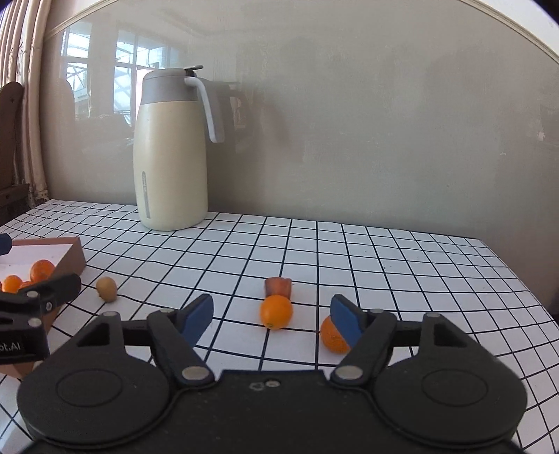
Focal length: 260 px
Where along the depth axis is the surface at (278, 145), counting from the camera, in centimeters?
around 47.8 centimeters

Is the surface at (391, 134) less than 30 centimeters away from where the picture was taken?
nope

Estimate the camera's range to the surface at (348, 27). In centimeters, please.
around 35.7 centimeters

